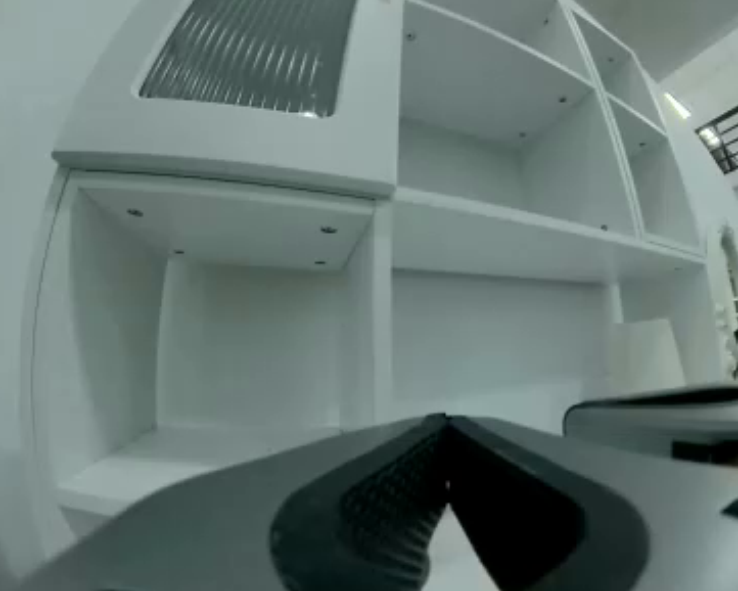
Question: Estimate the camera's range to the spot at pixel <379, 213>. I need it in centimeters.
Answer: 28.9 cm.

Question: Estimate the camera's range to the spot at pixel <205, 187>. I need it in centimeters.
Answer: 26.2 cm.

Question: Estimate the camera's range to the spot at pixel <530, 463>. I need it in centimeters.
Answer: 6.7 cm.

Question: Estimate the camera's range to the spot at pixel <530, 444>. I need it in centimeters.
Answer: 7.7 cm.

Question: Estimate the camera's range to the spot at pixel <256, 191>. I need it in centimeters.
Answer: 26.9 cm.

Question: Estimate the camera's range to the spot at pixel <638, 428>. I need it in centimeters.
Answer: 9.3 cm.

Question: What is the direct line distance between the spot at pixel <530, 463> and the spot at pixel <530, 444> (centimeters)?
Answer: 1.1 cm.

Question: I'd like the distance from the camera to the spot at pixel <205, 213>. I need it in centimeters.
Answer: 29.9 cm.

